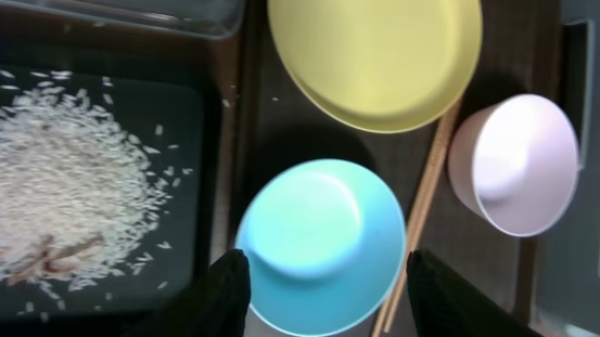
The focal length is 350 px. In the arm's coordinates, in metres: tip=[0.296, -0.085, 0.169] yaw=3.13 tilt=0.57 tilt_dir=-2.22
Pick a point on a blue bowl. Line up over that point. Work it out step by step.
Blue bowl: pixel (321, 229)
Where the gripper would land: (240, 185)
Error right in the picture ~ 0.063 m
Error up in the picture ~ -0.037 m
Picture right, in the arm's axes = (cos(yaw), sin(yaw)) = (cos(3.13), sin(3.13)) = (-1.000, 0.012)
Picture up, in the arm's axes = (-sin(yaw), cos(yaw)) = (-0.012, -1.000)
Move = error right * picture right + error up * picture up = 0.063 * (-1.000, 0.012) + (-0.037) * (-0.012, -1.000) = (-0.063, 0.038) m
New position = tip + move = (0.296, -0.085) + (-0.063, 0.038) = (0.233, -0.047) m
Distance to move = sqrt((-0.063)**2 + 0.038**2) = 0.074 m
Lined up before the move (within 0.02 m)? 0.074 >= 0.02, so no
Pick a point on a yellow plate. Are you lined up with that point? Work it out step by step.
Yellow plate: pixel (374, 5)
Where the gripper would land: (240, 185)
Error right in the picture ~ 0.104 m
Error up in the picture ~ 0.144 m
Picture right, in the arm's axes = (cos(yaw), sin(yaw)) = (cos(3.13), sin(3.13)) = (-1.000, 0.012)
Picture up, in the arm's axes = (-sin(yaw), cos(yaw)) = (-0.012, -1.000)
Move = error right * picture right + error up * picture up = 0.104 * (-1.000, 0.012) + 0.144 * (-0.012, -1.000) = (-0.106, -0.143) m
New position = tip + move = (0.296, -0.085) + (-0.106, -0.143) = (0.190, -0.228) m
Distance to move = sqrt((-0.106)**2 + (-0.143)**2) = 0.178 m
Lined up (within 0.02 m)? 0.178 >= 0.02, so no
